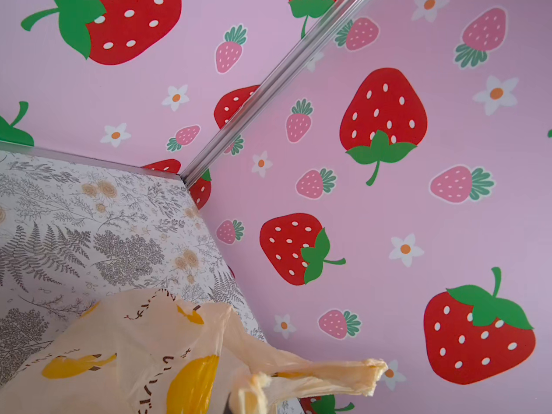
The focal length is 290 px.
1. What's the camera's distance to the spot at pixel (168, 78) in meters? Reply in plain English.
Along the camera's viewing axis, the spot at pixel (168, 78) is 0.587 m out.
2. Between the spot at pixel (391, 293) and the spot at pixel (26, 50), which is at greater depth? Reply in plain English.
Of the spot at pixel (391, 293) and the spot at pixel (26, 50), the more distant from the viewpoint is the spot at pixel (391, 293).
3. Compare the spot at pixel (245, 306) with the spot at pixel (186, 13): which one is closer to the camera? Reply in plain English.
Between the spot at pixel (245, 306) and the spot at pixel (186, 13), the one closer to the camera is the spot at pixel (186, 13).
